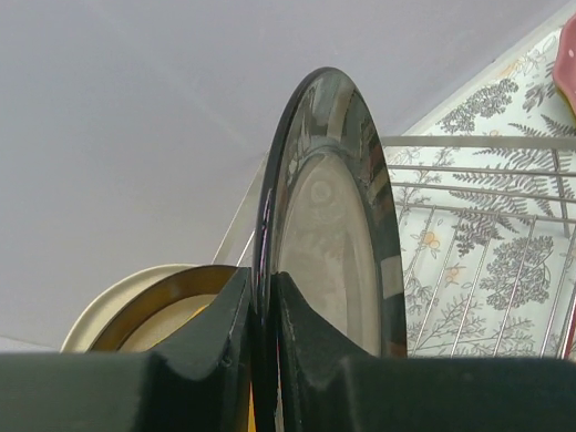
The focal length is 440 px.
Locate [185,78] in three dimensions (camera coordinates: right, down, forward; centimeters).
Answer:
(-9.1, -12.2, 38.3)

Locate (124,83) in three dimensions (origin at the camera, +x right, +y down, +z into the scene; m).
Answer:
(-0.139, -0.113, 0.366)

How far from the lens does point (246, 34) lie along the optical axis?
376 millimetres

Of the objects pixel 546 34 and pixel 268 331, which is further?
pixel 546 34

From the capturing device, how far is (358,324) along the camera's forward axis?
0.230 m

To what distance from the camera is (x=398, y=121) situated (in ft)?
1.652

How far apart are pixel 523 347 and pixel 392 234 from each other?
0.178m

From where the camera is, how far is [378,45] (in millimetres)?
430

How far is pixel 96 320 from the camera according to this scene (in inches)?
14.72

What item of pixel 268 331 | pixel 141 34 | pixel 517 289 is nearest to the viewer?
pixel 268 331

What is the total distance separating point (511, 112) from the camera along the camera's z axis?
44.6cm

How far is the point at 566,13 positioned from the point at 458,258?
11.16 inches

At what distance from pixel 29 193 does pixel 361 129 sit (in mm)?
334

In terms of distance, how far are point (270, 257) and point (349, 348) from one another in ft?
0.140

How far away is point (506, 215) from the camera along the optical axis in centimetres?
40.0

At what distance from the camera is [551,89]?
0.433 m

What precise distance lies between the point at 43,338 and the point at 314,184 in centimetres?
50.1

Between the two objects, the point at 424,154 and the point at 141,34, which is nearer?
the point at 141,34

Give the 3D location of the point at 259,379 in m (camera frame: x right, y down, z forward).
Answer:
(-0.007, 0.040, 0.106)

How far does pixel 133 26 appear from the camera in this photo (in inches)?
13.30

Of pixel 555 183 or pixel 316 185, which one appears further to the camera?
pixel 555 183

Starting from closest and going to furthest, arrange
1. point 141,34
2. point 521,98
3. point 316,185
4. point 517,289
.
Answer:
point 316,185, point 141,34, point 517,289, point 521,98

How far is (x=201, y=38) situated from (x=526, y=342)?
1.194 ft
